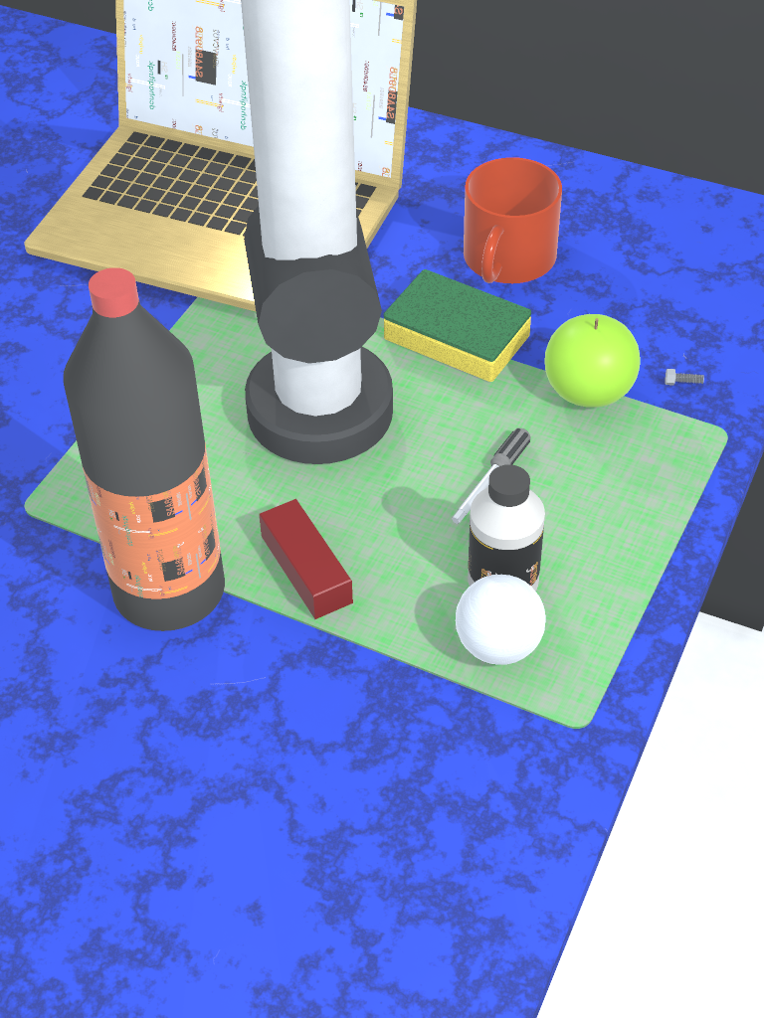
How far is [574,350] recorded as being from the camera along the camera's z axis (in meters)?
1.338

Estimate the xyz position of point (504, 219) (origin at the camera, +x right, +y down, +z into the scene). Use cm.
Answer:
(10.9, -25.8, 144.2)

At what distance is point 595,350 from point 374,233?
11.91 inches

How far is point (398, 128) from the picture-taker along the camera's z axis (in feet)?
5.040

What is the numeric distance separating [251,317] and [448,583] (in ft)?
1.160

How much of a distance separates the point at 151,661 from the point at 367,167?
58.8 cm

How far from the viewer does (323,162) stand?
1.149 m

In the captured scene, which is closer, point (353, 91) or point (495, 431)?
point (495, 431)

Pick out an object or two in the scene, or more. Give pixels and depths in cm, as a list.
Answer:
- sponge (457, 324): 141.3 cm
- block (305, 559): 124.3 cm

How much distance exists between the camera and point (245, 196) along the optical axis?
5.137 ft

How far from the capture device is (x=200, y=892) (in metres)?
1.095

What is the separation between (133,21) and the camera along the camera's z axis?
1.576 meters

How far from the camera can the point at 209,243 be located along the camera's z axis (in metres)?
1.521

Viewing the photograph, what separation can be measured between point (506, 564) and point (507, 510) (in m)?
0.049

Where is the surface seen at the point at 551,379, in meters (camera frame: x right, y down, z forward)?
(0.143, -0.109, 1.363)

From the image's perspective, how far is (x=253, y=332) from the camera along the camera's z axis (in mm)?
1456

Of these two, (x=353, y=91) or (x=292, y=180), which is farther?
(x=353, y=91)

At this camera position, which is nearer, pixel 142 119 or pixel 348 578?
pixel 348 578
